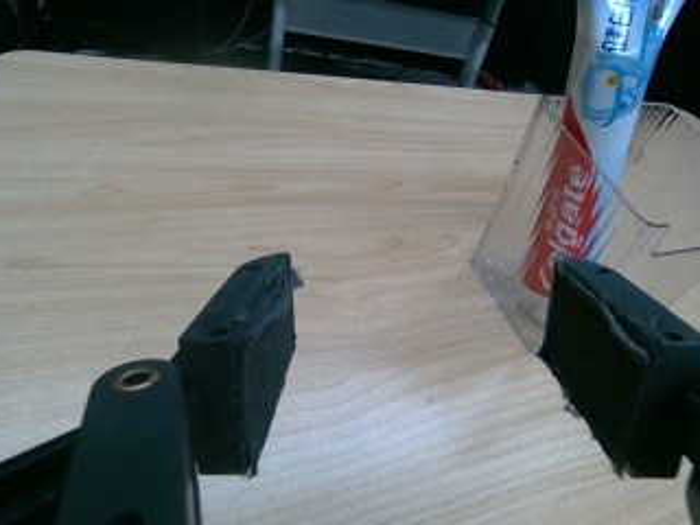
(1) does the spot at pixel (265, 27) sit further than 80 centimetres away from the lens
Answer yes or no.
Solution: Yes.
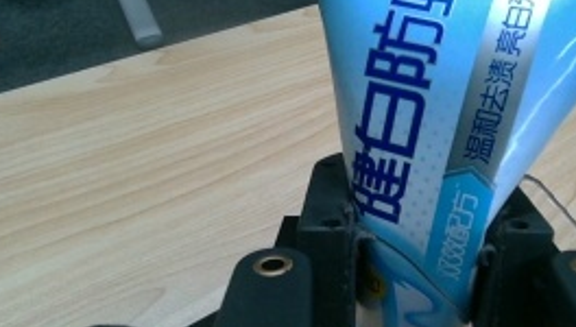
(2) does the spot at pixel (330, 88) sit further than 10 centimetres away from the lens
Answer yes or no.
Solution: Yes.
